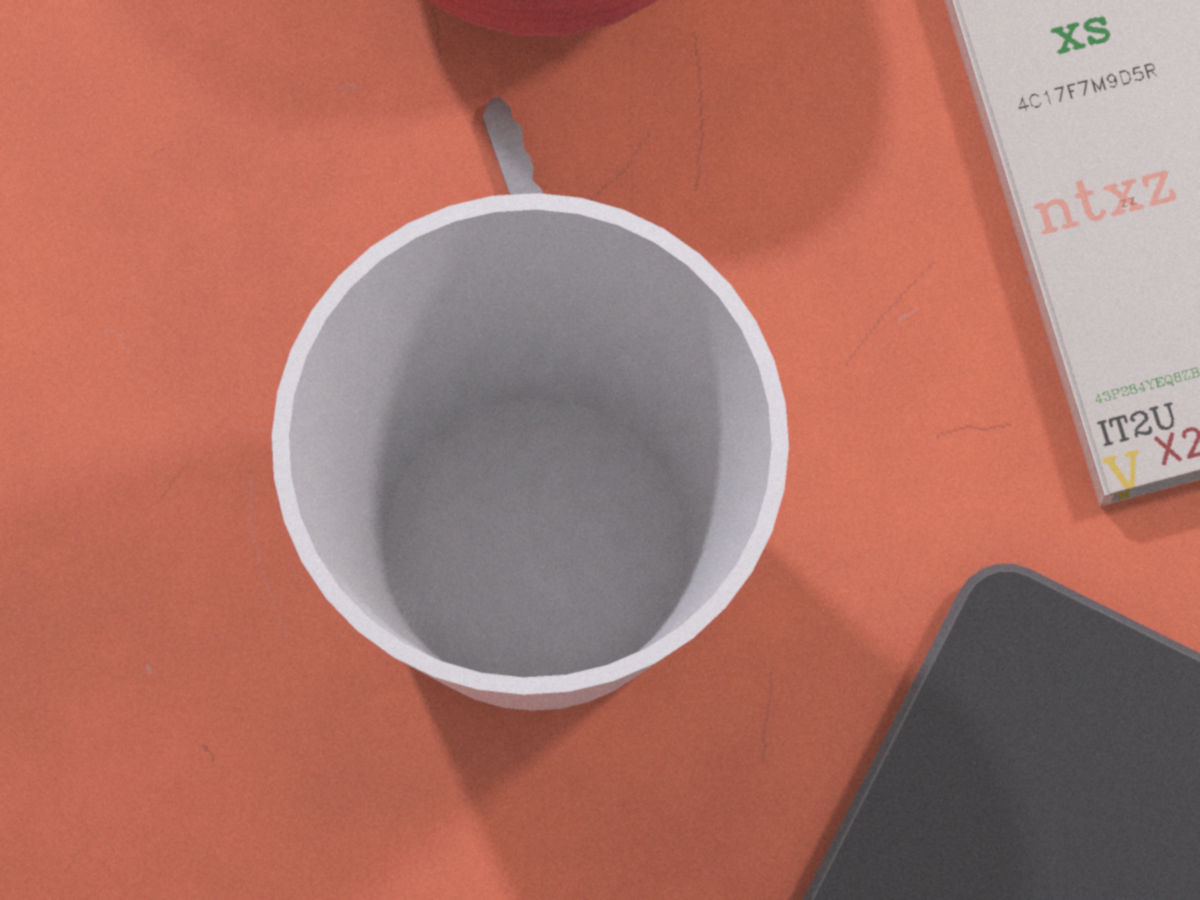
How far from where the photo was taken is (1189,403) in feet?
3.037

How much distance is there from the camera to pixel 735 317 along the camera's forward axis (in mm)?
851

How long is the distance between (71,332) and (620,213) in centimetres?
13.7

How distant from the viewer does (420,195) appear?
946 mm

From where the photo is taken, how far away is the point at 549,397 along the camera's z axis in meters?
0.931

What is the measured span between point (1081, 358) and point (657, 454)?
0.084 m

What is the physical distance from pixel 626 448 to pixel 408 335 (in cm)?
6.3

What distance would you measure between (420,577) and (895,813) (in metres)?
0.102

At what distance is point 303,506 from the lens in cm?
84.8

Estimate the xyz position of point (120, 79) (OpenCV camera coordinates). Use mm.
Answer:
(-95, -74, 952)

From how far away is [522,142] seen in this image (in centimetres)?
94.5

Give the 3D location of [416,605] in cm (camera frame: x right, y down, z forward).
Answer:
(-3.5, 3.0, 92.2)

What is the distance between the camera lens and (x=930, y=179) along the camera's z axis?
37.28 inches

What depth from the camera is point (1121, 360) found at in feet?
3.044

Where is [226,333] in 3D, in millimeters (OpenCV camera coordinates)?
(-73, -23, 939)

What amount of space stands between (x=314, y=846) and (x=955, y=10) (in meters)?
0.207

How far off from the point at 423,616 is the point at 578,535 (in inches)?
1.33

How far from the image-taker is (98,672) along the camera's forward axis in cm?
92.3
